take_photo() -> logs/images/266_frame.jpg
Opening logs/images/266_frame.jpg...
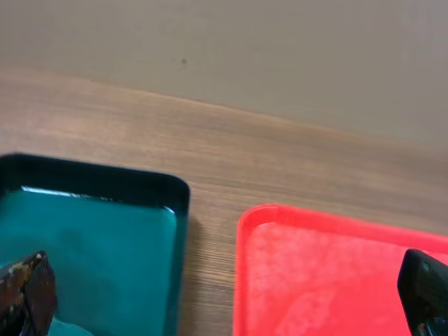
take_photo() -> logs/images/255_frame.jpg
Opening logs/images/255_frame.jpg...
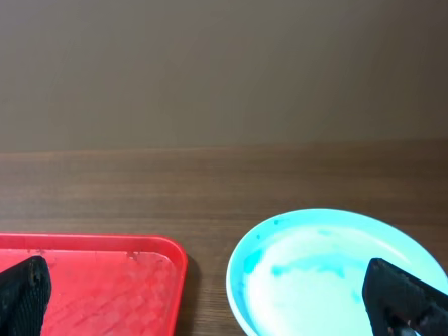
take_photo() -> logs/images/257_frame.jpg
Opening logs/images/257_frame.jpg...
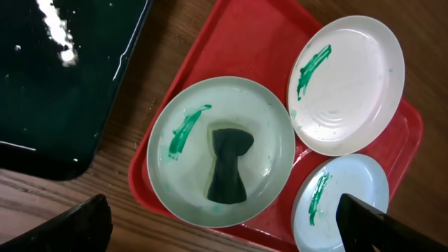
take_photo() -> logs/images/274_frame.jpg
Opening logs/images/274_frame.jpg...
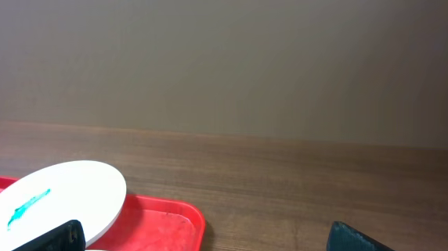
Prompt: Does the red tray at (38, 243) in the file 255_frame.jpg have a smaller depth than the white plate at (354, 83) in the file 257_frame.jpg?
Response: no

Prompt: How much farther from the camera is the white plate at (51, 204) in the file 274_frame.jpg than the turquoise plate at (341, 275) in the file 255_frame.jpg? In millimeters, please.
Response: 61 millimeters

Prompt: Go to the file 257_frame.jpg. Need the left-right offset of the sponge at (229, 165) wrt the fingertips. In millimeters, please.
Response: 7 millimeters right

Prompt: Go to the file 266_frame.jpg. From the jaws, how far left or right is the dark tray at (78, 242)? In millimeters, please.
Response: 129 millimeters left

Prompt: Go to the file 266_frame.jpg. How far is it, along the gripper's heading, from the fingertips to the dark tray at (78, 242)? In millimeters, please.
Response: 161 millimeters

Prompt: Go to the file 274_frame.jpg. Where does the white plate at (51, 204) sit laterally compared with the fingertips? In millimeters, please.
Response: 228 millimeters left

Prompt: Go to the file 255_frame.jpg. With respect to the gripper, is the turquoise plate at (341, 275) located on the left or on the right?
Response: right

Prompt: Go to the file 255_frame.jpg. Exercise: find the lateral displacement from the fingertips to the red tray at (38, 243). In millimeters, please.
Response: 202 millimeters left

